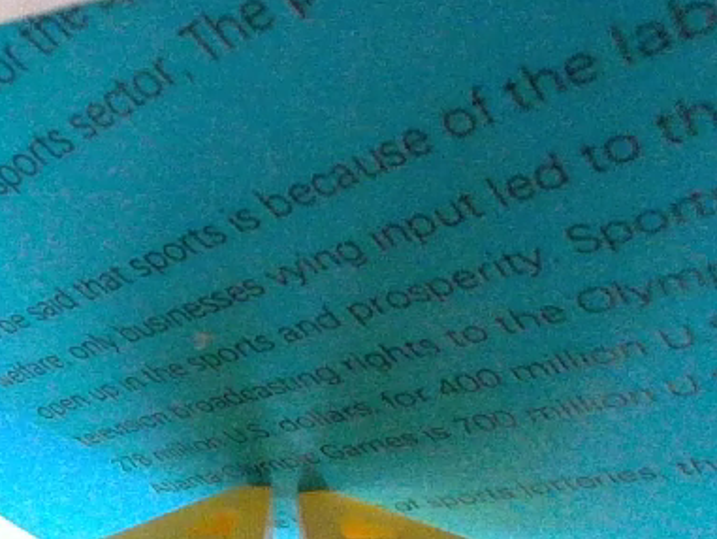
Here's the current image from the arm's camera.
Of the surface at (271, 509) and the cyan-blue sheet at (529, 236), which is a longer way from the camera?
The surface at (271, 509) sits farther back.
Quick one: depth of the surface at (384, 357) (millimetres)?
Somewhere near 65 millimetres.
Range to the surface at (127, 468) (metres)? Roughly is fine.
Somewhere near 0.09 metres.
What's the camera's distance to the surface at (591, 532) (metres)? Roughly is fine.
Looks like 0.08 metres.
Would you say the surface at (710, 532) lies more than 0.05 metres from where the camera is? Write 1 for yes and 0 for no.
1
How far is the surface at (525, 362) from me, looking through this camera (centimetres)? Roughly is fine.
Close to 6 centimetres.
